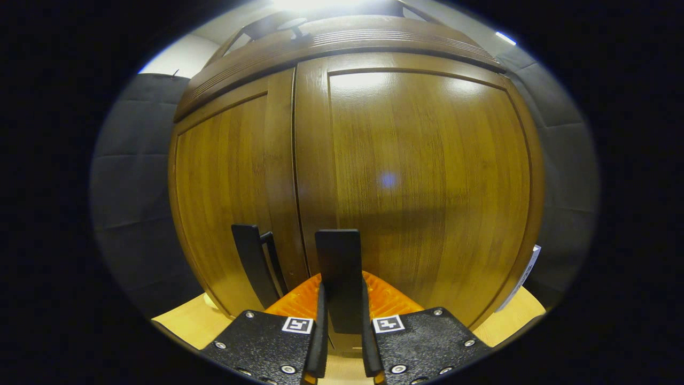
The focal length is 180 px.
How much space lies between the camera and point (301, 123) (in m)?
0.140

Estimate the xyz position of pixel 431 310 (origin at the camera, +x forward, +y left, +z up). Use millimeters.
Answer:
(61, -45, -66)

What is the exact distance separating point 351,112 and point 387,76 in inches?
2.29

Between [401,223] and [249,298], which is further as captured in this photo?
[249,298]

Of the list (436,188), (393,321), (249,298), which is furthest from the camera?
(249,298)

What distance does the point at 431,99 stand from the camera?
117mm

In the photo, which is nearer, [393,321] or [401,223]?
[393,321]

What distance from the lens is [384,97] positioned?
12.5cm

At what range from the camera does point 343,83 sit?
129 mm

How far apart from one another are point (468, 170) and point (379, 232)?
0.102 m

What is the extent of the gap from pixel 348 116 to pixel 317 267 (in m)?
0.157

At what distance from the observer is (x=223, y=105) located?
0.153 m

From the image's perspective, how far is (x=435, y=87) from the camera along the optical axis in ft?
0.375

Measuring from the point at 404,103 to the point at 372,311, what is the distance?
0.175 metres

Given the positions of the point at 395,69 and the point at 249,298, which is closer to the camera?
the point at 395,69

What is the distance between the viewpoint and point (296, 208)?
149mm

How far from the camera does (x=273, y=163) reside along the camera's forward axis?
148 millimetres

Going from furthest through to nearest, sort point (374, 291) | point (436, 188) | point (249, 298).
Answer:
point (249, 298) → point (436, 188) → point (374, 291)

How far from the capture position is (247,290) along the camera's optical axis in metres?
0.178

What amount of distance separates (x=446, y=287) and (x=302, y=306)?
0.154 metres

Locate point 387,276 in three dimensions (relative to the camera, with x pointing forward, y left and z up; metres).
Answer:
(0.148, -0.044, -0.088)

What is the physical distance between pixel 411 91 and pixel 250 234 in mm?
194

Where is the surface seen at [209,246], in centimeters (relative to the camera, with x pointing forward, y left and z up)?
(18.1, 19.0, -8.0)
